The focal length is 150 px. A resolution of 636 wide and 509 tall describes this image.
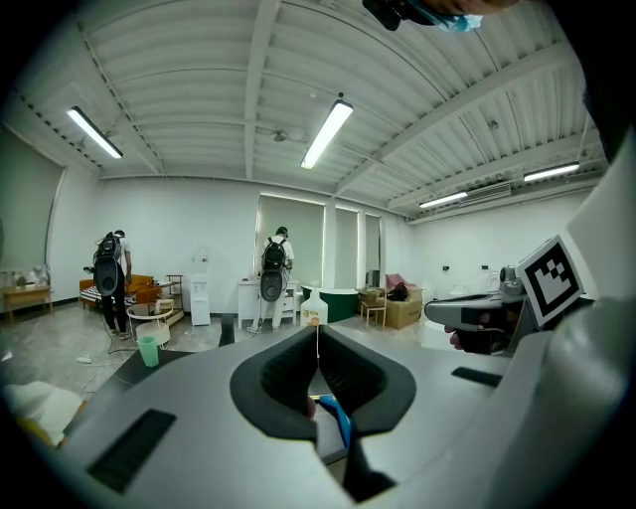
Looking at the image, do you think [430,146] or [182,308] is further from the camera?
[182,308]

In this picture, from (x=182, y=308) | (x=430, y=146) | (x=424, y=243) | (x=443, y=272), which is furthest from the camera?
(x=424, y=243)

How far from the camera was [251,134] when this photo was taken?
166.6cm

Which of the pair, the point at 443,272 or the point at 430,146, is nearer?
the point at 430,146

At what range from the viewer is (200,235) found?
2.56m

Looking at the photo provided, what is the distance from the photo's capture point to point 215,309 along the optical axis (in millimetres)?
2566

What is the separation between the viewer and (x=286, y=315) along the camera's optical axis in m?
2.62

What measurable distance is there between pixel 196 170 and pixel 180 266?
6.405 ft

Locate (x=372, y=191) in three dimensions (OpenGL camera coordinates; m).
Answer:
(1.474, 1.593, -3.666)

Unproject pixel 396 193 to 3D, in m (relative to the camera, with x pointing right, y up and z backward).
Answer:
(2.162, 1.586, -3.647)

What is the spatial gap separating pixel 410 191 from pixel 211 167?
473.1 cm

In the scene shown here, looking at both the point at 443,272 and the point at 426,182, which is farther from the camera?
the point at 443,272

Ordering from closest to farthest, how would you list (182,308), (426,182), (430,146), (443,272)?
(430,146)
(182,308)
(426,182)
(443,272)

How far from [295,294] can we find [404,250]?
13.679 feet

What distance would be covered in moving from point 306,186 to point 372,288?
9.261ft

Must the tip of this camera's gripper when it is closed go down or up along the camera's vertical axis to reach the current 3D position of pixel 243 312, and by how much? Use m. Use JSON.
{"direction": "down", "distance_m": 0.974}

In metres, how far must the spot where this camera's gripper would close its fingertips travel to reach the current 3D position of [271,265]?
2.22

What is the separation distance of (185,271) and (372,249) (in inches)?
184.06

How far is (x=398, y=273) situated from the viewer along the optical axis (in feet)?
15.06

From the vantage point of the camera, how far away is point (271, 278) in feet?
7.25

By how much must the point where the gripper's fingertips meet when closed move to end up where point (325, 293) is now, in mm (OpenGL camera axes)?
(168, -725, -2625)

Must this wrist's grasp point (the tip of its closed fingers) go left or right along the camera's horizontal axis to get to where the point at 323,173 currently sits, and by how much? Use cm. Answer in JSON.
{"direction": "right", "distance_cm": 15.2}

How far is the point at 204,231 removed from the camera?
2.59 metres

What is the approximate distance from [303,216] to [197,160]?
2593 mm

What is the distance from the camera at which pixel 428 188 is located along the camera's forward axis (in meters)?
2.93

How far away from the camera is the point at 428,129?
1.34 m

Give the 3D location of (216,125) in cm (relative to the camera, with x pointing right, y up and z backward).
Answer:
(-142.8, 181.1, -153.8)
